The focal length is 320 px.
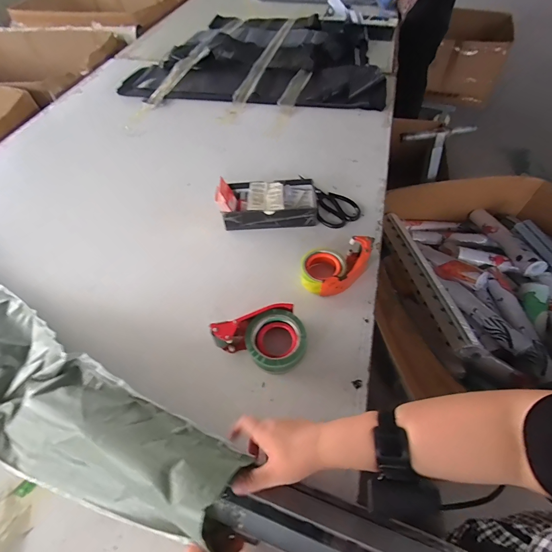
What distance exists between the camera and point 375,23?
1380 millimetres

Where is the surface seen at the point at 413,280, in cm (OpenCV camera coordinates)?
(46.0, 1.5, 107.1)

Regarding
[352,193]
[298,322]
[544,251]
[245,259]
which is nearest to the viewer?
[298,322]

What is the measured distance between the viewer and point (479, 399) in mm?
334

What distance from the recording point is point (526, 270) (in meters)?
1.064

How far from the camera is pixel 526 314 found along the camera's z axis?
1.014 metres

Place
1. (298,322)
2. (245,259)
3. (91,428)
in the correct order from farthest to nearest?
(245,259) → (298,322) → (91,428)

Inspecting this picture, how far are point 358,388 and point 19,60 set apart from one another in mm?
2504

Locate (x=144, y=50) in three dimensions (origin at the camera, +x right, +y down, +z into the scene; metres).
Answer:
(-0.581, -1.001, 1.419)

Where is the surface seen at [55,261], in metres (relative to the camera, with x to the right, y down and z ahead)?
(-0.513, -0.033, 0.744)

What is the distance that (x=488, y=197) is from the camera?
4.063ft

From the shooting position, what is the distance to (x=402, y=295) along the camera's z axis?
3.628ft

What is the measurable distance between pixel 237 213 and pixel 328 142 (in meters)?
0.416

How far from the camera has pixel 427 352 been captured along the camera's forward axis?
0.893m

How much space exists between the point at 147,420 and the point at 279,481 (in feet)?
0.652

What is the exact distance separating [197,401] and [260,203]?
17.10 inches

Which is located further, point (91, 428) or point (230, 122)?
point (230, 122)

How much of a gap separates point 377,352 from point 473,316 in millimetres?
515

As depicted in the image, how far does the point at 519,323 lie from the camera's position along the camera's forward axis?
101.1cm

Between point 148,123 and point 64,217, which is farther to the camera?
point 148,123

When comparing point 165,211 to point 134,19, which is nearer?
point 165,211

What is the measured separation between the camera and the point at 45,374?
508 millimetres

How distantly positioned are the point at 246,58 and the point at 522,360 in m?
1.392
